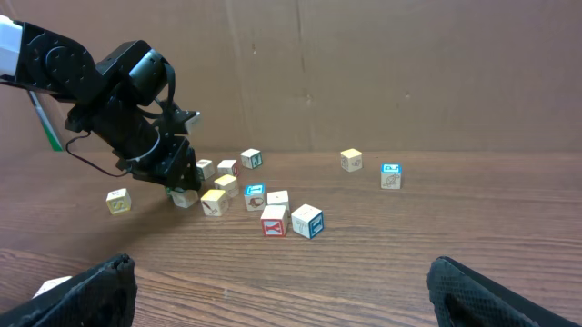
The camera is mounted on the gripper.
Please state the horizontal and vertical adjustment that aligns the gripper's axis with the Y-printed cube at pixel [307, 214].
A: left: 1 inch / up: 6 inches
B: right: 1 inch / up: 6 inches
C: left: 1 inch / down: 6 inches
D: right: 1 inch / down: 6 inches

D

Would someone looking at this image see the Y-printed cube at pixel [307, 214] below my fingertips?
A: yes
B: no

B

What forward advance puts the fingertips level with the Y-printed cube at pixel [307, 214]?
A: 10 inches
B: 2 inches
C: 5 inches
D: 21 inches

A

